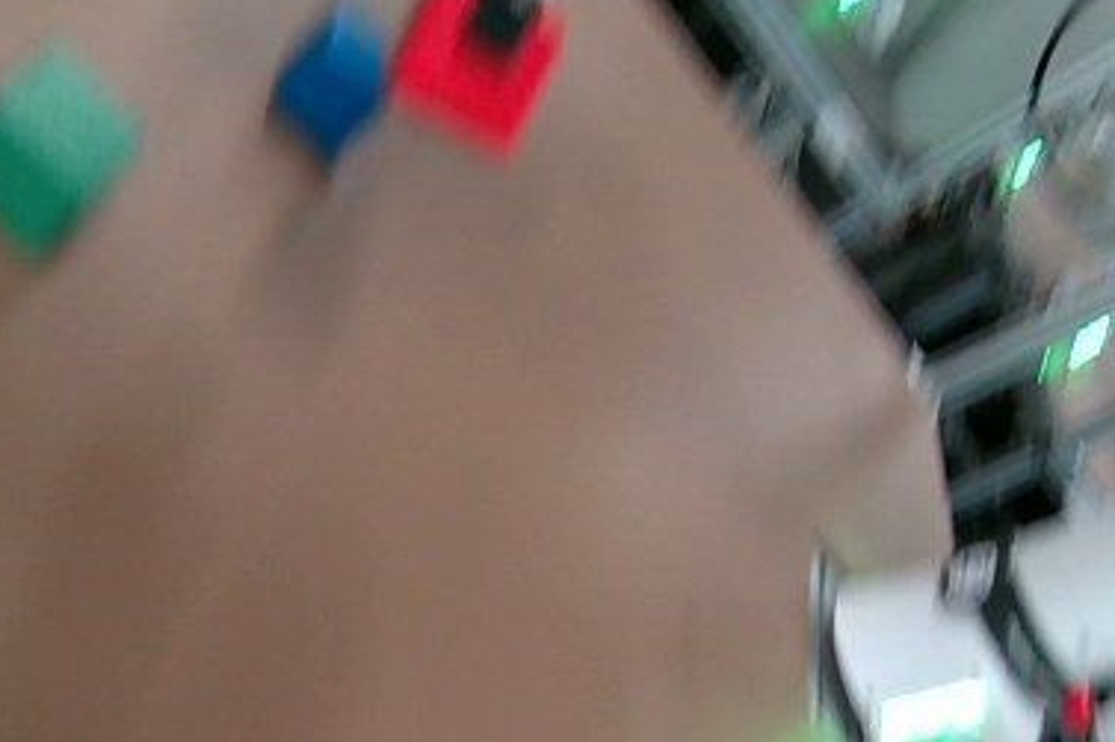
I'm curious how wide the small solid blue cube @ (326, 96) is. (Unit: centimetres) Answer: 7.4
In this picture, how far from the camera is the red block @ (451, 75), in centimetres? Answer: 51.5
Tell me how far into the scene the small green cube @ (51, 134) sits, measured from the camera. (Unit: centimetres) Answer: 44.6
